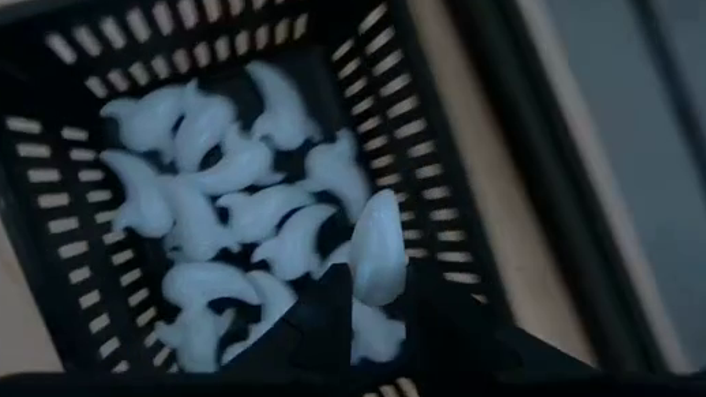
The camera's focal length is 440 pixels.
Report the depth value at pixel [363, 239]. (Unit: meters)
Estimated at 0.116 meters.
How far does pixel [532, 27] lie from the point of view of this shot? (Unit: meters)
0.177 meters or so.
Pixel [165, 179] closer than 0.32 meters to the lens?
Yep
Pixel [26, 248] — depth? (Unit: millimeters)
Somewhere near 100 millimeters.
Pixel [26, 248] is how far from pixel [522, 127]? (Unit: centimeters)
Around 16.5 centimeters.
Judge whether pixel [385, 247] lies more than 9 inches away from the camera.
Nope
